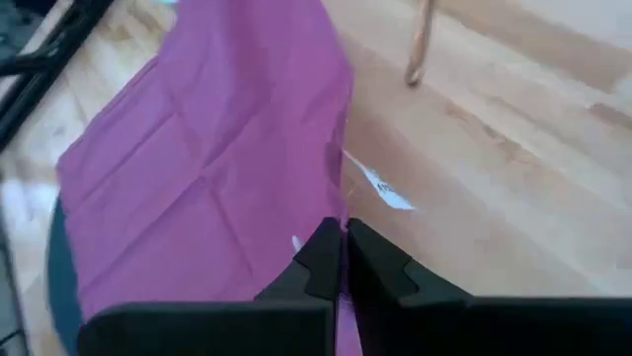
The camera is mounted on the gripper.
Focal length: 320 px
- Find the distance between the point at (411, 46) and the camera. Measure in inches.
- 11.0 inches or so.
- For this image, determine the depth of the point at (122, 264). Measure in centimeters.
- 36.4 centimeters or so.
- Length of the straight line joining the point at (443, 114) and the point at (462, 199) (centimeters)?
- Estimated: 6.9 centimeters.
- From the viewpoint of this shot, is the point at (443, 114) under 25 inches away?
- yes
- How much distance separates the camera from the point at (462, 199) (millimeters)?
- The depth is 231 millimeters.
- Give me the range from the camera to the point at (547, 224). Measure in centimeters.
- 20.5 centimeters.
